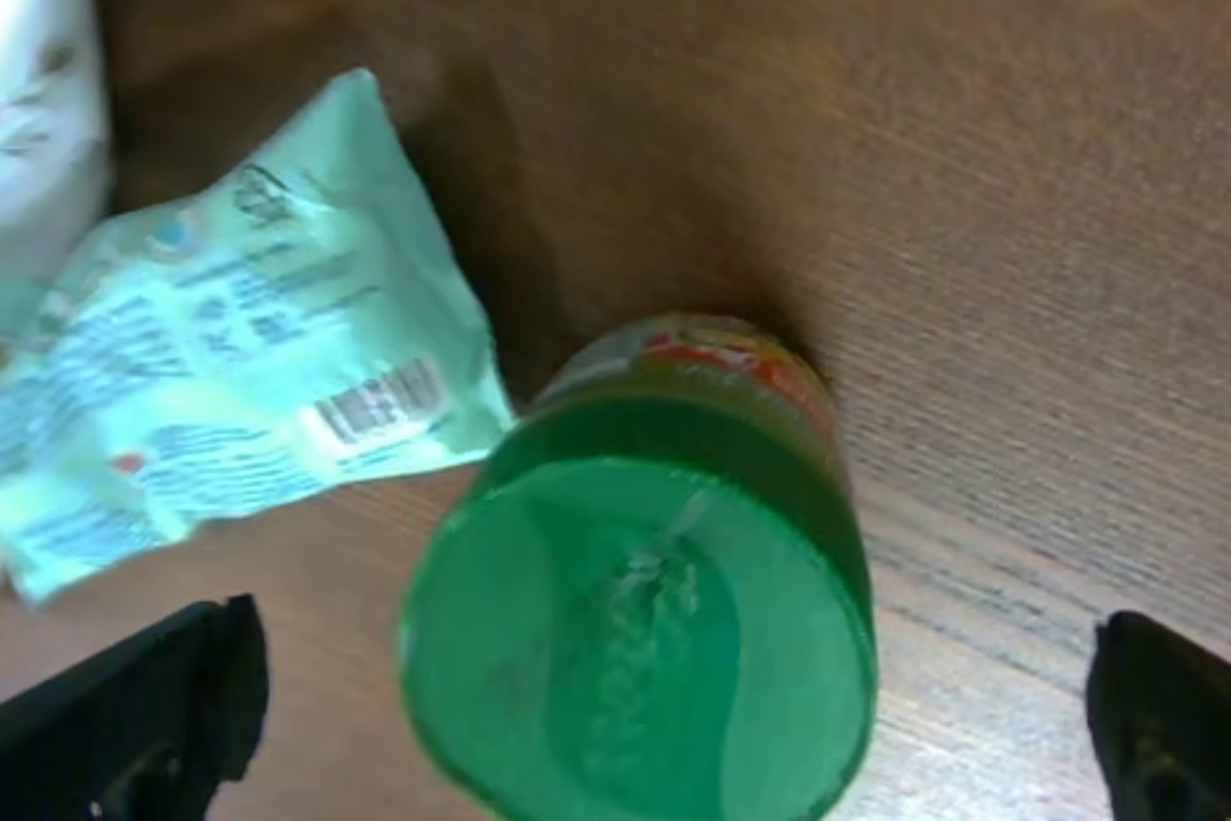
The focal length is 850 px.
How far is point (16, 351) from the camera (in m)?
0.170
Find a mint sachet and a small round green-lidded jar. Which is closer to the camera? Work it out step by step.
Mint sachet: at (220, 377), depth: about 16.8 cm
Small round green-lidded jar: at (623, 566), depth: about 11.1 cm
Depths: 11.1 < 16.8
Closer to the camera: small round green-lidded jar
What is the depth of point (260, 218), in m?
0.159
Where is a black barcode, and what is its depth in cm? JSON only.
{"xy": [380, 411], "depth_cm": 17.5}
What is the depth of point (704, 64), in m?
0.174
